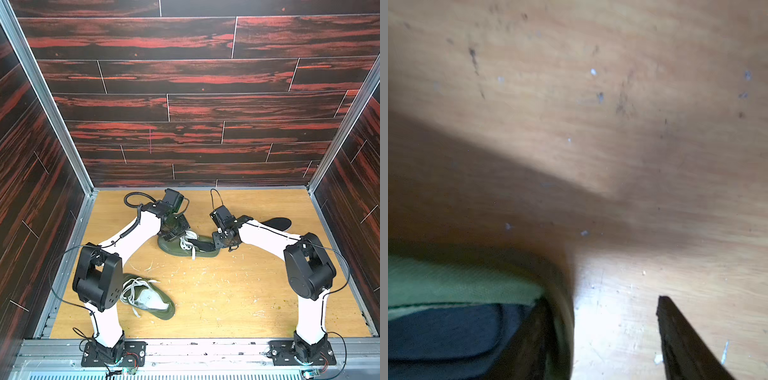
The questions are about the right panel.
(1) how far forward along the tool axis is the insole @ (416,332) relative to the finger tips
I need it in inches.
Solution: Close to 0.5 inches.
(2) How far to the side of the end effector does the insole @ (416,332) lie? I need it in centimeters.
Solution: That's 10.6 centimeters to the left.
